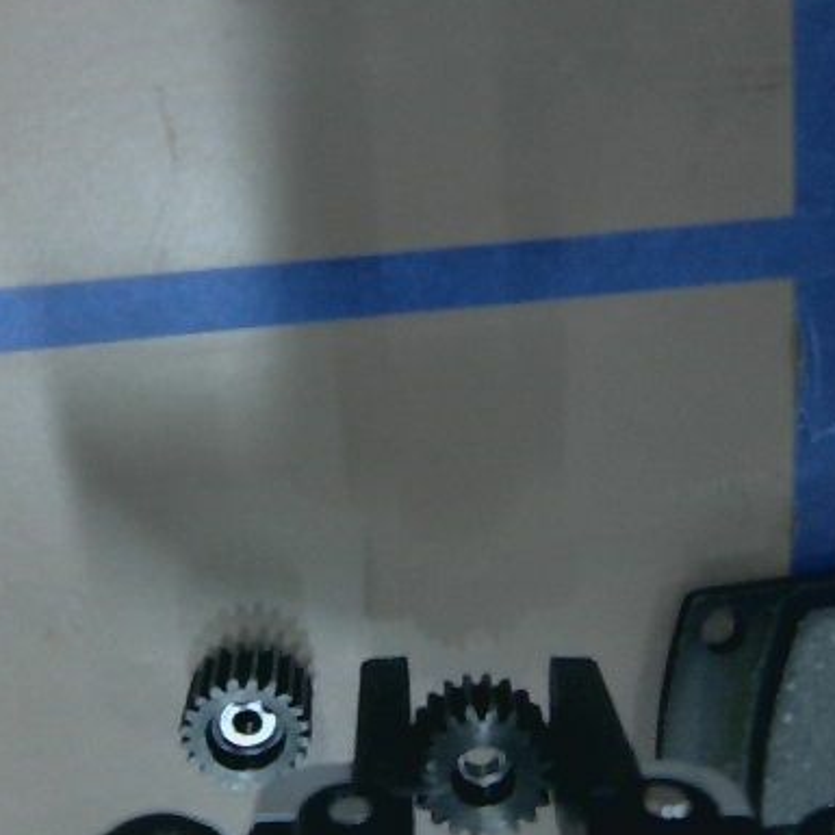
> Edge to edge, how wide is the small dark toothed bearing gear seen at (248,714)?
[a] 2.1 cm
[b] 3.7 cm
a
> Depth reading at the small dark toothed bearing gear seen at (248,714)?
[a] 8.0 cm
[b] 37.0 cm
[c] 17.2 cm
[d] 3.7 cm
c
